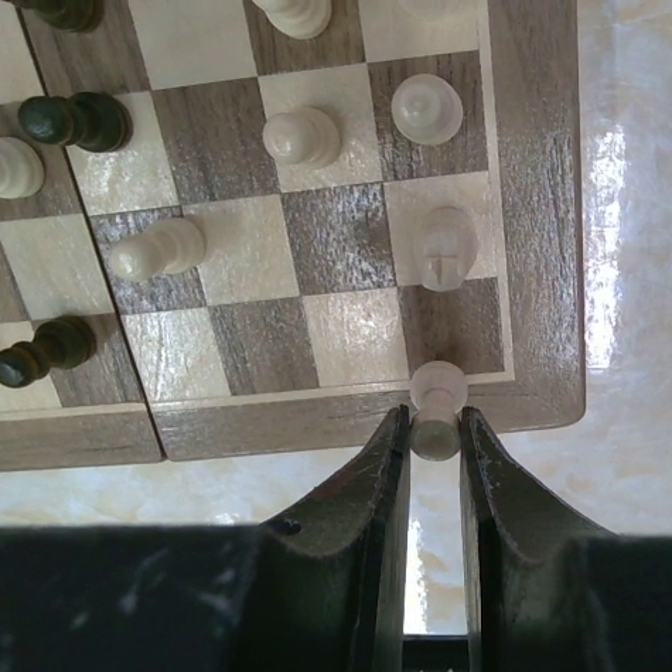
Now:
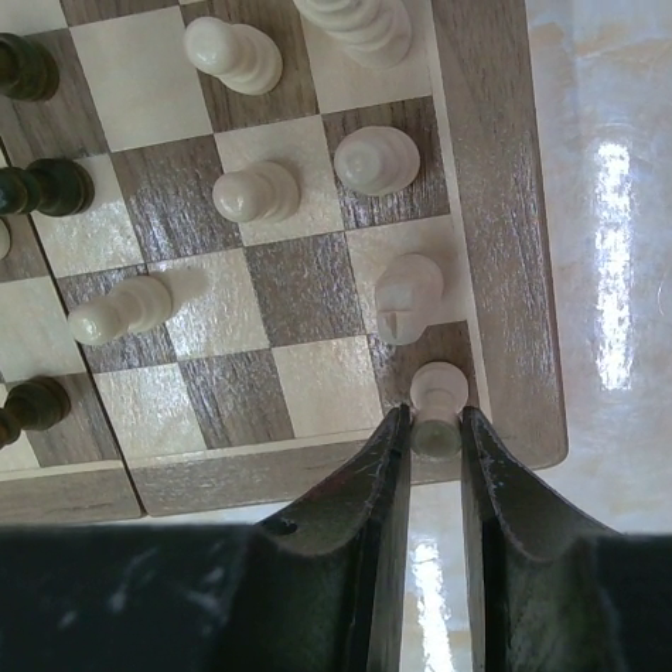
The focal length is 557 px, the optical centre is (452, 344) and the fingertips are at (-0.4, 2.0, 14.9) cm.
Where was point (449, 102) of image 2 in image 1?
[494, 58]
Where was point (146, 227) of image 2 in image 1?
[183, 168]
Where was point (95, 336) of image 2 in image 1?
[134, 272]
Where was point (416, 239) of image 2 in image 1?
[452, 194]
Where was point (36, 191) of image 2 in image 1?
[81, 123]
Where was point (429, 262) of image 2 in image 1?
[466, 216]
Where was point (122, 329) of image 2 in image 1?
[159, 268]
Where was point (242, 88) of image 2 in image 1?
[291, 30]
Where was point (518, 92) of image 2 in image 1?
[563, 52]
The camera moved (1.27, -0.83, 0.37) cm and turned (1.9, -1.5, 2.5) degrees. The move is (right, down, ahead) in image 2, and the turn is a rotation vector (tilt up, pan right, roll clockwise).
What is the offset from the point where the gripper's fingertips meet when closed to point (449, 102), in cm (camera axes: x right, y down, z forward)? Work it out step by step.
Match in image 1: (494, 58)
Lens distortion: small
With the camera's turn undone = (494, 58) rotated by (-1.9, 1.5, -2.5) degrees = (496, 79)
Parallax in x = 496 - 449 = 47 px
Pixels from centre = 496 - 452 = 44 px
Depth = (focal length × move right - pixels from centre × move ahead) / parallax = (557 × 1.27 - 44 × 0.37) / 47 = (707.39 - 16.28) / 47 = 691.11 / 47 = 14.7 cm
Right of the camera = (x - centre x) × depth / focal length = (449 - 452) × 14.7 / 557 = -0.1 cm
Down from the camera = (y - centre y) × depth / focal length = (102 - 344) × 14.7 / 557 = -6.4 cm
Offset = (right, down, depth) - fingertips = (-0.1, -6.4, 14.7) - (-0.4, 2.0, 14.9) = (0.3, -8.4, -0.2) cm
If I closed now, would that point be between the fingertips? no
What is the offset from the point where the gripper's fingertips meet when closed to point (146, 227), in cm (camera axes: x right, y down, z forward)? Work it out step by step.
Match in image 1: (183, 168)
Lens distortion: small
With the camera's turn undone = (183, 168) rotated by (-1.9, 1.5, -2.5) degrees = (196, 201)
Parallax in x = 196 - 146 = 50 px
Pixels from centre = 196 - 452 = -256 px
Depth = (focal length × move right - pixels from centre × move ahead) / parallax = (557 × 1.27 - (-256) × 0.37) / 50 = (707.39 - (-94.72)) / 50 = 802.11 / 50 = 16.0 cm
Right of the camera = (x - centre x) × depth / focal length = (146 - 452) × 16.0 / 557 = -8.8 cm
Down from the camera = (y - centre y) × depth / focal length = (227 - 344) × 16.0 / 557 = -3.4 cm
Offset = (right, down, depth) - fingertips = (-8.8, -3.4, 16.0) - (-0.4, 2.0, 14.9) = (-8.4, -5.4, 1.1) cm
If I closed now, would that point be between the fingertips? no
